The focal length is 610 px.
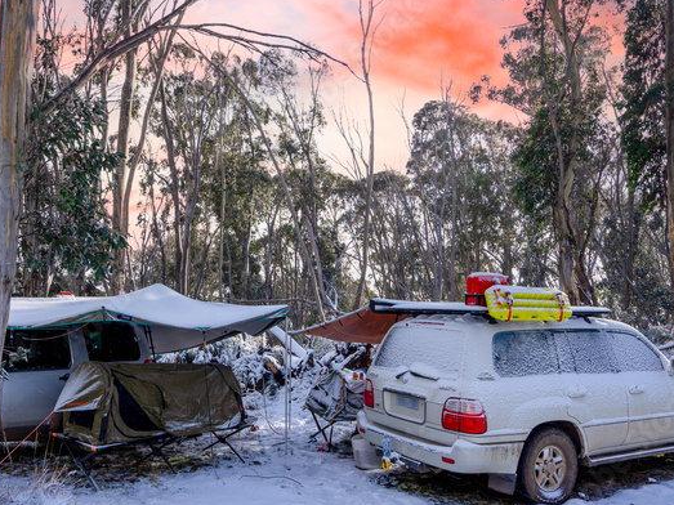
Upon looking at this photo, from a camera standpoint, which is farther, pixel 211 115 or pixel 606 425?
pixel 211 115

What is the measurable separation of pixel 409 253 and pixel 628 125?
13287 mm

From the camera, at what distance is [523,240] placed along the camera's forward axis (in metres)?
30.7

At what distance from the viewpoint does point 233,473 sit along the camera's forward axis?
6.51 meters

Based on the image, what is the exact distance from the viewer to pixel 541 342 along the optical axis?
5.84 meters

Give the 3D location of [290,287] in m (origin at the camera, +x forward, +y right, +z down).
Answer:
(41.64, -3.34, 2.46)

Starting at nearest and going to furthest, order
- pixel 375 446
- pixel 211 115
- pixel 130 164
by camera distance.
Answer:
pixel 375 446 < pixel 130 164 < pixel 211 115

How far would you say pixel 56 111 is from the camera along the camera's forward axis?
20.5ft

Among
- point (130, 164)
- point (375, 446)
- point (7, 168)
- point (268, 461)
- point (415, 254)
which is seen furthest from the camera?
point (415, 254)

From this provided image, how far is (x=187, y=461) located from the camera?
6977mm

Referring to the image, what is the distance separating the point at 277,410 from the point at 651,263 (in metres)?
29.3

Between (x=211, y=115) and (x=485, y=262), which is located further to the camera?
(x=485, y=262)

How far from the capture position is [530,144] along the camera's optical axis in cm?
1945

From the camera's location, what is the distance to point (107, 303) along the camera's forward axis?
6669mm

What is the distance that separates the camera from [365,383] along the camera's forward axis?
637 centimetres

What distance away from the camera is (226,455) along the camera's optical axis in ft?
24.3

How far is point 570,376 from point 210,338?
4149mm

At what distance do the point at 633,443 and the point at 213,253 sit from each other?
3106 cm

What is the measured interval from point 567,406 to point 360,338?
3.42 m

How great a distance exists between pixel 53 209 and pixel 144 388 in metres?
2.37

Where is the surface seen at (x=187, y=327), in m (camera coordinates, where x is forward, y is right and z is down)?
(6.29, -1.60, 0.80)

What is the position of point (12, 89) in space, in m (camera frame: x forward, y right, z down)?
(5.14, -2.87, -1.44)
